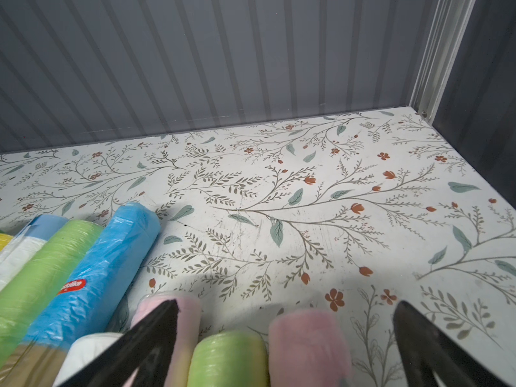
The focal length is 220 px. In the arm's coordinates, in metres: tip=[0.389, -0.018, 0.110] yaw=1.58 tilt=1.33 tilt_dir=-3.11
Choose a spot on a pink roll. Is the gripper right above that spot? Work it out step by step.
Pink roll: pixel (309, 345)
Spot straight below the gripper: (295, 352)
Offset right in the picture ≈ 0.008 m
Offset up in the picture ≈ 0.003 m
Picture right, in the arm's axes = (cos(yaw), sin(yaw)) = (cos(1.58), sin(1.58)) = (-0.009, 1.000)
Picture up, in the arm's axes = (-sin(yaw), cos(yaw)) = (-1.000, -0.009)
Move = offset right × picture right + offset up × picture up = 0.008 × (-0.009, 1.000) + 0.003 × (-1.000, -0.009) = (-0.003, 0.008) m
Goal = tip + move = (0.389, -0.018) + (-0.003, 0.008) = (0.386, -0.010) m
Length of the move = √((-0.003)² + 0.008²) = 0.009 m
Lined up (within 0.02 m)? 0.009 < 0.02, so yes
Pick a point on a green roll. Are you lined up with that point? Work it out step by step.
Green roll: pixel (228, 358)
Spot straight below the gripper: (295, 352)
Offset right in the picture ≈ -0.042 m
Offset up in the picture ≈ -0.002 m
Picture right, in the arm's axes = (cos(yaw), sin(yaw)) = (cos(1.58), sin(1.58)) = (-0.009, 1.000)
Picture up, in the arm's axes = (-sin(yaw), cos(yaw)) = (-1.000, -0.009)
Move = offset right × picture right + offset up × picture up = -0.042 × (-0.009, 1.000) + (-0.002) × (-1.000, -0.009) = (0.002, -0.042) m
Goal = tip + move = (0.389, -0.018) + (0.002, -0.042) = (0.391, -0.060) m
Length of the move = √(0.002² + (-0.042)²) = 0.042 m
Lined up (within 0.02 m)? 0.042 ≥ 0.02, so no
